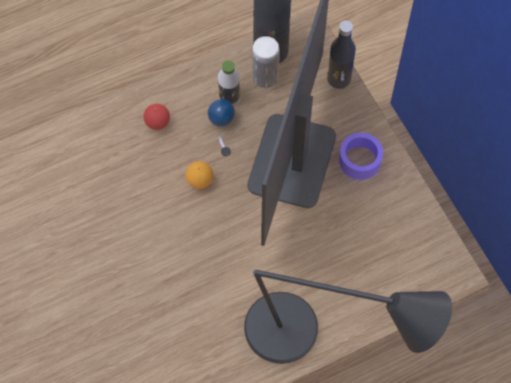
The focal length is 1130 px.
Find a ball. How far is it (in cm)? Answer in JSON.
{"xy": [221, 112], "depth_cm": 265.9}
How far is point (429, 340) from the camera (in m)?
2.12
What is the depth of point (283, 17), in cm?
261.0
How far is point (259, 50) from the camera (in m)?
2.64
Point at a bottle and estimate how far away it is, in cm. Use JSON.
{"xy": [229, 83], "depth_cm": 263.7}
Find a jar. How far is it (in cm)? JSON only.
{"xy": [265, 62], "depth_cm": 264.9}
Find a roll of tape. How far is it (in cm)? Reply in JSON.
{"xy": [364, 143], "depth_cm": 267.4}
